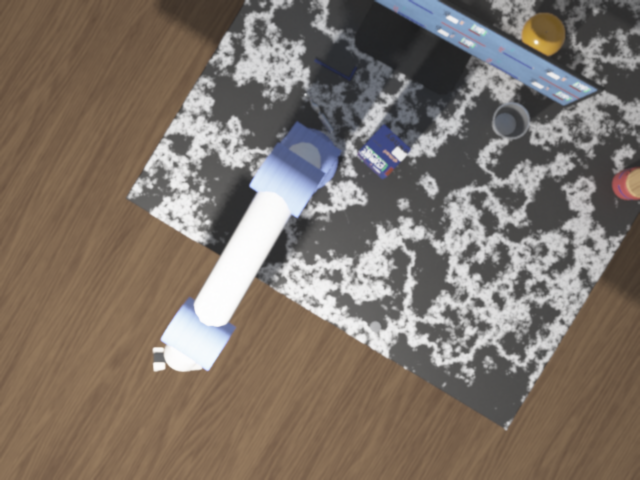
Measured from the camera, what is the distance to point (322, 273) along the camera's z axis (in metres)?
3.136

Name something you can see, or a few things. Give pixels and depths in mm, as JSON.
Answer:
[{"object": "cup", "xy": [511, 121], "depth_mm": 3127}]

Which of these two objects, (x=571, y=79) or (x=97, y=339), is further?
(x=97, y=339)

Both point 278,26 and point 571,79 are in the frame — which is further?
point 278,26

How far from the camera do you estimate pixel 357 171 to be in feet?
10.278

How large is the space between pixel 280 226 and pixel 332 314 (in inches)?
15.38

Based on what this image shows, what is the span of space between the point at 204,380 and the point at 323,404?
29.4cm

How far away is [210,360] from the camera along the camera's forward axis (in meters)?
2.808

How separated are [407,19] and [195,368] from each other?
2.611 ft

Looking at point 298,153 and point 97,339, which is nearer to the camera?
point 298,153

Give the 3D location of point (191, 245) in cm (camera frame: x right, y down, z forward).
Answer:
(-31.1, 1.3, 385.5)

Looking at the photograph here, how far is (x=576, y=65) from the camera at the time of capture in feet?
10.268

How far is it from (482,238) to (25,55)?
4.366 ft

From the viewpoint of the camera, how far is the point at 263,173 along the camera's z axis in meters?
2.763

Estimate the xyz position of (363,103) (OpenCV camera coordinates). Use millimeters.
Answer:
(86, -268, 3131)

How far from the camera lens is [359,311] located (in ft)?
10.292

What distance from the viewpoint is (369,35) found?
3.119 m

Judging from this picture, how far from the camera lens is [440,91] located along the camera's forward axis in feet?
10.238
